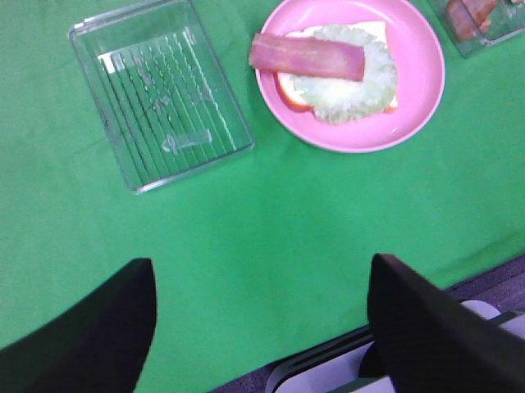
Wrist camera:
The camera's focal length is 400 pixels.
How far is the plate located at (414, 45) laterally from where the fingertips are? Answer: 0.184 m to the right
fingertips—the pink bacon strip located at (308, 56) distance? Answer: approximately 0.363 m
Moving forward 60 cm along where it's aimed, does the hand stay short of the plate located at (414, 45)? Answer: no
